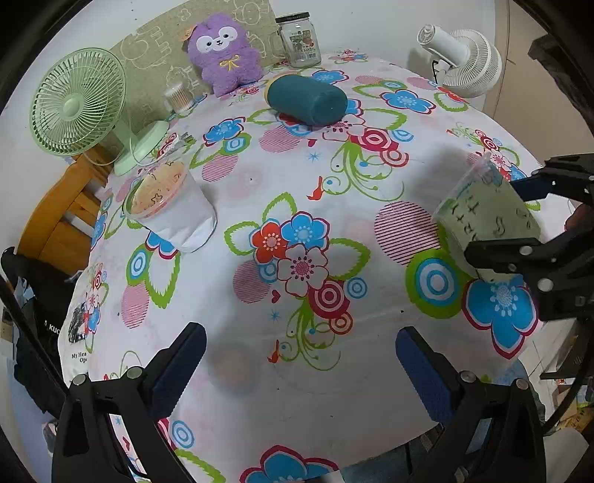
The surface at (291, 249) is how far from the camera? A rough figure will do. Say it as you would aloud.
One hundred ninety-two millimetres.
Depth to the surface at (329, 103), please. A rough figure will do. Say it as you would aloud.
Two hundred twenty-two millimetres.
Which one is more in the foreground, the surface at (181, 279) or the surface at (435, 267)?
The surface at (435, 267).
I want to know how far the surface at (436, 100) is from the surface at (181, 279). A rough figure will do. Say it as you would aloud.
Four hundred thirty-two millimetres.
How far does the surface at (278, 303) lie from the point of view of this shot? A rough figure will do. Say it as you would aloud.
One hundred seventy-five millimetres.
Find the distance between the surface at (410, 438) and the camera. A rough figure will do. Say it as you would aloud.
One hundred nine millimetres.
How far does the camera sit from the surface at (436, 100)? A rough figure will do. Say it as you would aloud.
Two hundred forty-five millimetres.
